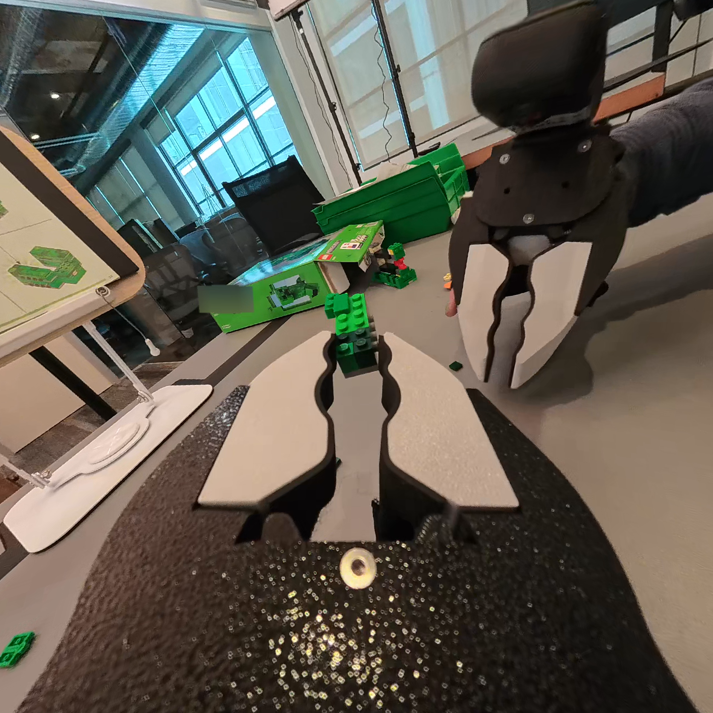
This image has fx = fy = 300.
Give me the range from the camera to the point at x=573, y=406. Looks like 0.19 m.
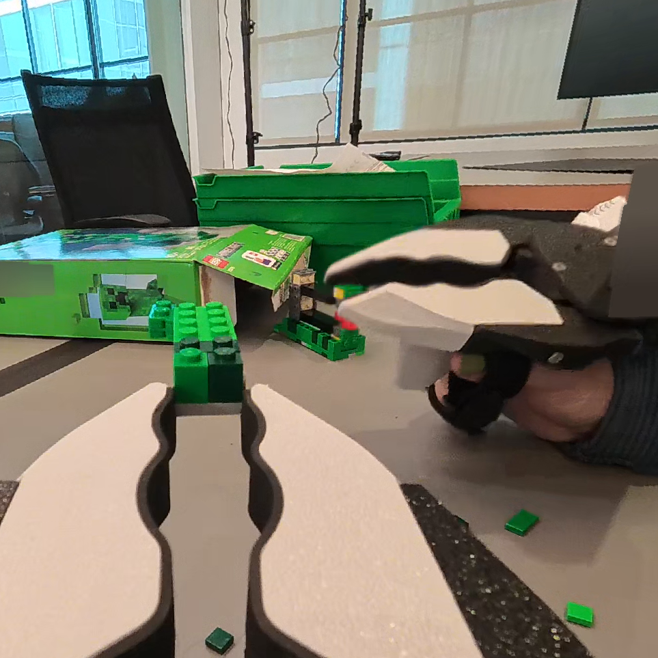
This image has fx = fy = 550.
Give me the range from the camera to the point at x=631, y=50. Looks like 2.64 m.
